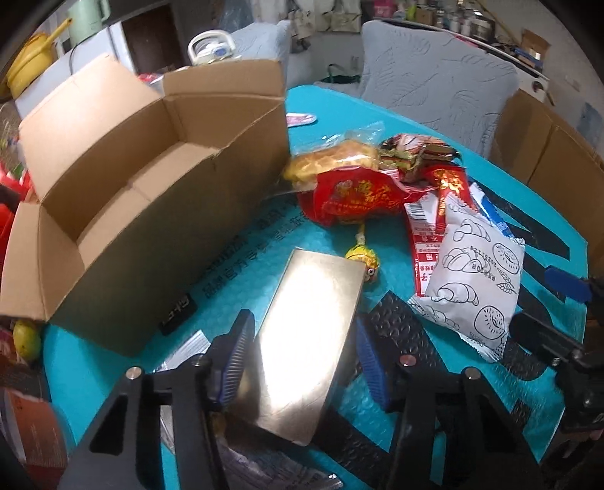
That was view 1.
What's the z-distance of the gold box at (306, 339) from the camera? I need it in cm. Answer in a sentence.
The depth is 10.2 cm.
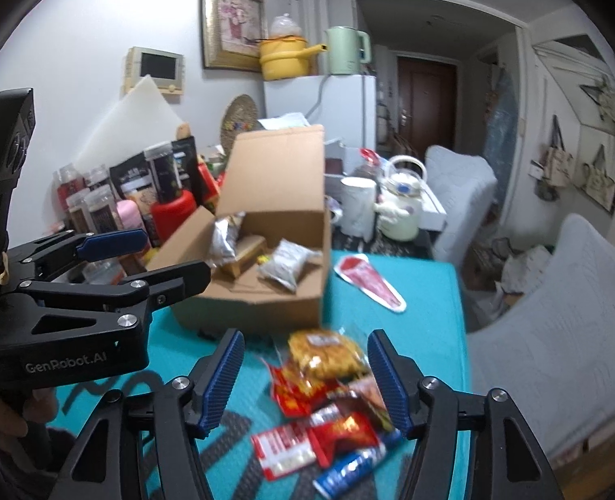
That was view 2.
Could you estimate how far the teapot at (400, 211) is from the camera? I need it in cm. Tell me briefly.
Somewhere near 49.7 cm.
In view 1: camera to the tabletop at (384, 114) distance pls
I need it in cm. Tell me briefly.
Close to 29.3 cm.
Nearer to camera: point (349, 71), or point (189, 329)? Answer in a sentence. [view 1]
Point (189, 329) is nearer.
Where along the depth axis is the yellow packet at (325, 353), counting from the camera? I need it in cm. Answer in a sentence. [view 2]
That's 26.4 cm.
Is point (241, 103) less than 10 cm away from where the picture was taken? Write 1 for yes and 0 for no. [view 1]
0
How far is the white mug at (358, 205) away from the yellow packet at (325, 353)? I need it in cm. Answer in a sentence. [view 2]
That's roughly 36.6 cm.
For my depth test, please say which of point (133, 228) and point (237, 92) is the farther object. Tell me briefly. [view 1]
point (237, 92)
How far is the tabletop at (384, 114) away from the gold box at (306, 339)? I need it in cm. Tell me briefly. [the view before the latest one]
approx 34.4 cm
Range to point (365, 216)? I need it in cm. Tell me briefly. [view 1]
About 16.8 cm.
